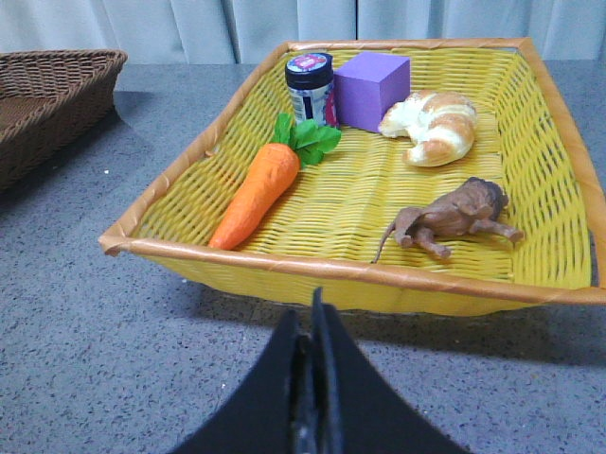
In terms of distance to the camera, which is greater: the purple block at 372,89 or the brown toy animal at 454,216?
Options: the purple block | the brown toy animal

the purple block

How much deeper does the toy carrot at 258,189 sit in the image than the spot at pixel 543,292?
Options: 28.9 cm | 15.0 cm | 7.8 cm

15.0 cm

Nearer to camera: the spot at pixel 86,140, or the croissant at 432,128?
Options: the croissant at 432,128 | the spot at pixel 86,140

the croissant at 432,128

The purple block at 372,89 is how far from the brown toy animal at 454,216?
Options: 11.3 cm | 6.9 cm | 18.6 cm

18.6 cm

Length of the straight line joining the spot at pixel 86,140 and the dark jar at 311,85?
Options: 29.3 cm | 120.3 cm | 59.4 cm

29.3 cm

Can you estimate how far the toy carrot at 258,189 is from the yellow basket at 312,270?
Options: 14.5 cm | 7.0 cm

14.5 cm

For this image, determine the depth of the yellow basket at 312,270.
Options: 25.0 cm | 108.3 cm | 52.0 cm

25.0 cm

i need the depth for the spot at pixel 373,428
Options: 11.1 cm | 6.6 cm

6.6 cm

